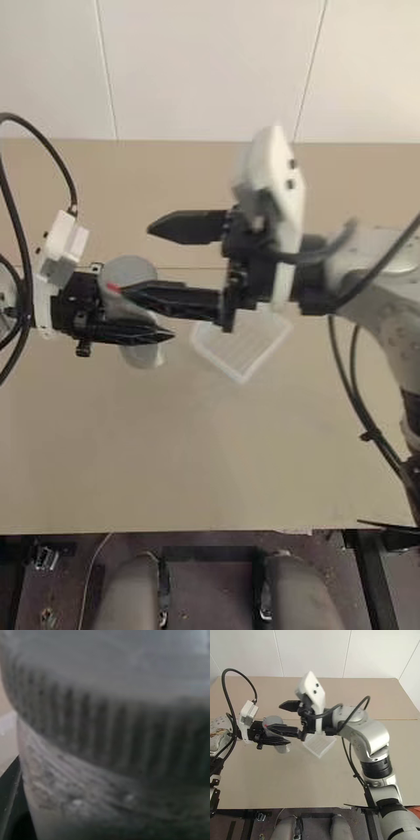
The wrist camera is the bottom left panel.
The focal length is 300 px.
What is the direct line distance between the point at [125, 782] and the jar near [154, 822] in cm?

Approximately 1.0 cm

How far does the camera sit from the jar near [154, 822] in cm?

Approximately 5.7 cm

How far away does the point at [125, 782] sit from the point where this was shot in cm?

Approximately 5.3 cm

